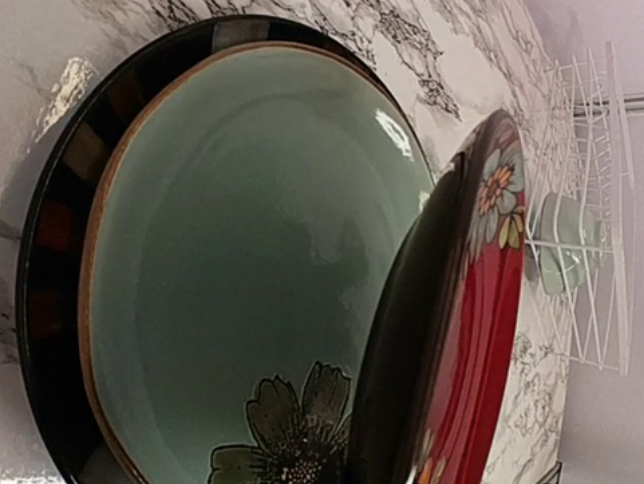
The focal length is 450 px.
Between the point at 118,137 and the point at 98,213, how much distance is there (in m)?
0.023

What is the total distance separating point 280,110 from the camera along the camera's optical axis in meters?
0.161

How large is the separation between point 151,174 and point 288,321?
81mm

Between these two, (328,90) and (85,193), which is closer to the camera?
(85,193)

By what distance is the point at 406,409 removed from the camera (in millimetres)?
73

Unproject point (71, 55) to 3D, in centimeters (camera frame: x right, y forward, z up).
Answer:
(-8.3, 12.4, 6.0)

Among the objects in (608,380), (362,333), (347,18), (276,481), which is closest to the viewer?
(276,481)

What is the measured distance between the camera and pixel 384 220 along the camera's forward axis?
0.722 ft

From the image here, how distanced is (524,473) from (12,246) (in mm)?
601

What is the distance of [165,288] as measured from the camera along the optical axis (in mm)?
129

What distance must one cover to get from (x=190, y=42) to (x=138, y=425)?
11.3 cm

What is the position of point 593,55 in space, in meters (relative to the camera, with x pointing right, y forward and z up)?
(0.482, 0.662, 0.339)

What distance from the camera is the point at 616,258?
367mm

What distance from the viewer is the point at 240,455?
146 mm

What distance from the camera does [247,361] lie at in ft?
0.509

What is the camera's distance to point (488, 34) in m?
0.415

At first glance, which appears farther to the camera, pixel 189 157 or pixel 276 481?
pixel 276 481

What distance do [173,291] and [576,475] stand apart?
85.3cm

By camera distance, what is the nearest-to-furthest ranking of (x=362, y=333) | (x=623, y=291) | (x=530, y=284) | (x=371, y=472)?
(x=371, y=472) → (x=362, y=333) → (x=623, y=291) → (x=530, y=284)

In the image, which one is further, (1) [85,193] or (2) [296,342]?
(2) [296,342]

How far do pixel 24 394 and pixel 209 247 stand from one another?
77 millimetres

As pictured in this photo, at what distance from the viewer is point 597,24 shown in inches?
23.14

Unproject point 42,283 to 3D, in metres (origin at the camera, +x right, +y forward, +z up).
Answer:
(-0.068, 0.096, -0.010)
